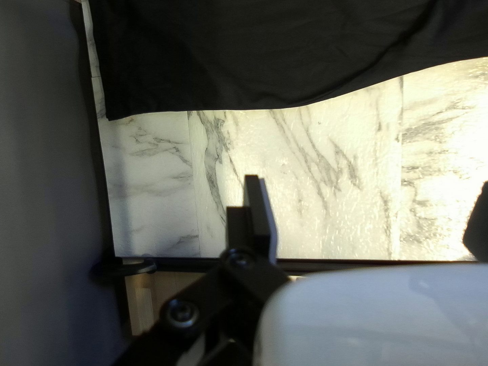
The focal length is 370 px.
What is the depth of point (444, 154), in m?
0.50
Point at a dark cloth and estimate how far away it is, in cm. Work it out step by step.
Position in the image: (212, 54)
Endpoints: (99, 59), (461, 59)
Apparent span = 461 - 99 = 362 px
True span ≈ 51.4 cm
Depth = focal length · true span / apparent span = 370 · 51.4 / 362 = 52.5 cm
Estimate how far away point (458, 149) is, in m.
0.49
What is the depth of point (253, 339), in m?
0.10
